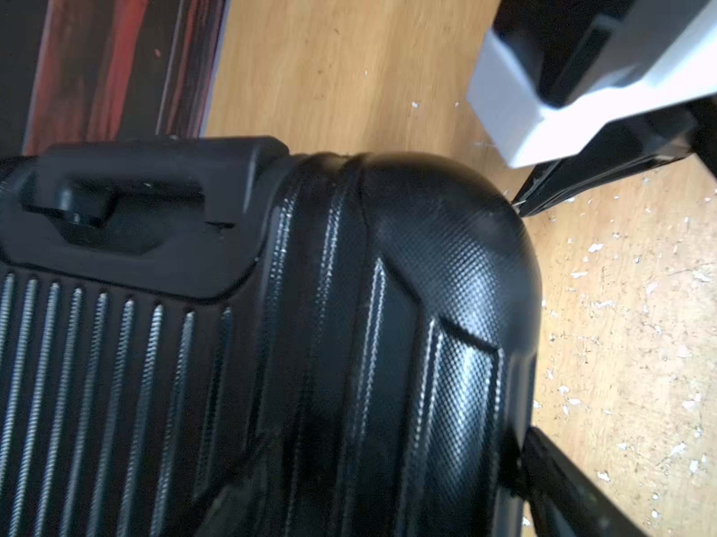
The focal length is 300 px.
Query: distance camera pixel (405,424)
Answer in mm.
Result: about 75 mm
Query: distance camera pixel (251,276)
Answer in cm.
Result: about 10.1 cm
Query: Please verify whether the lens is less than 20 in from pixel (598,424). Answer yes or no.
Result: yes
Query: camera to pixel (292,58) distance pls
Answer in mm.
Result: about 383 mm
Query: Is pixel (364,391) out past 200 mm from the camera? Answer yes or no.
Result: no
